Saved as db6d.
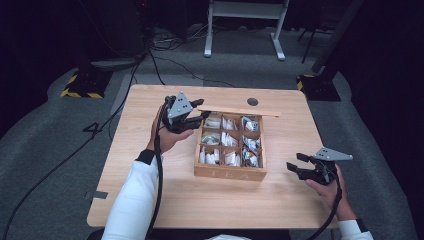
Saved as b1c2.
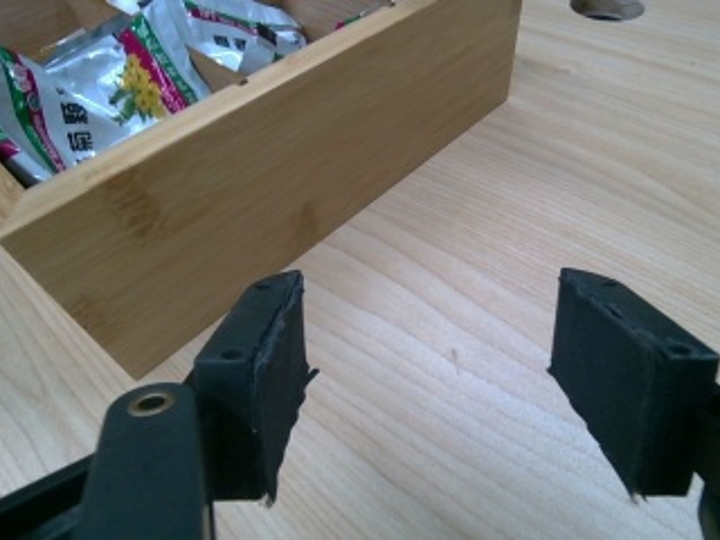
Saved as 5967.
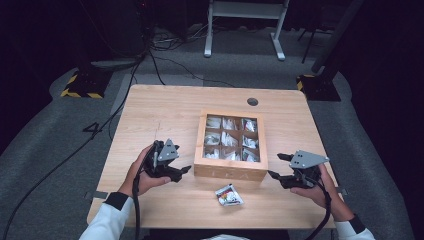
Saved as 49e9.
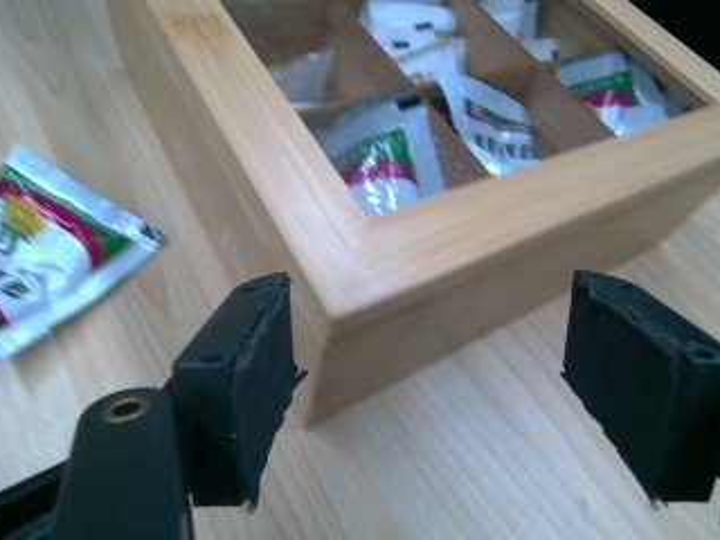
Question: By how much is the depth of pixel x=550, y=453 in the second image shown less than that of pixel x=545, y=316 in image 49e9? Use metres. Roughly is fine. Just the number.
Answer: 0.09

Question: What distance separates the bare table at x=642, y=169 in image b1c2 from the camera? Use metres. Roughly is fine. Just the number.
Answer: 0.22

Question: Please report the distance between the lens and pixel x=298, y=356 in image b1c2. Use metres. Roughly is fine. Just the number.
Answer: 0.09

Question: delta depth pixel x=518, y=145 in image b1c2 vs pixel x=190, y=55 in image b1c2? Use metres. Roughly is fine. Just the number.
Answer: 0.07

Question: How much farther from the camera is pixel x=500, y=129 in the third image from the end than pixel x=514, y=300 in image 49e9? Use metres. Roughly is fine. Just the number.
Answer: 0.06

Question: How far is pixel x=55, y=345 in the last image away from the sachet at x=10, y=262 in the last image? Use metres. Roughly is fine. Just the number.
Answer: 0.04

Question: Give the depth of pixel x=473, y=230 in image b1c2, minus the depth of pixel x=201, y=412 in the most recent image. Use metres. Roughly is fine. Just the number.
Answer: 0.14

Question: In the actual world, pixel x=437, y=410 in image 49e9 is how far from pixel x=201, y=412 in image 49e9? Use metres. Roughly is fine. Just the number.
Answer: 0.15

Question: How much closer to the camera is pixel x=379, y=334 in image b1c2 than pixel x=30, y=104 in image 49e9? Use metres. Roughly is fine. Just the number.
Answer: 0.07

